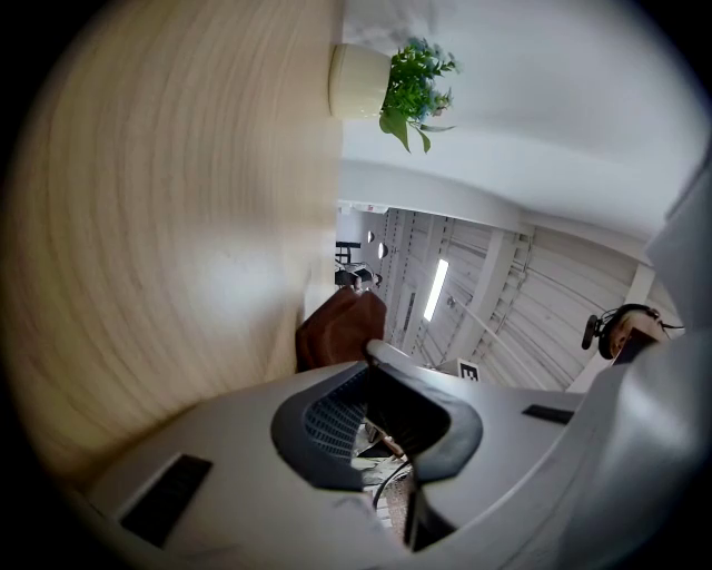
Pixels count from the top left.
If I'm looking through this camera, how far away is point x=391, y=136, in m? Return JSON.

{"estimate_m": 0.53}

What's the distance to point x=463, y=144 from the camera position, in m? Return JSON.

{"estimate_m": 0.47}

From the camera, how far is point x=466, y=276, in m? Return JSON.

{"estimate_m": 2.73}

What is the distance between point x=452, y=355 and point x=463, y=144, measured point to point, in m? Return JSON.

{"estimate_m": 3.09}

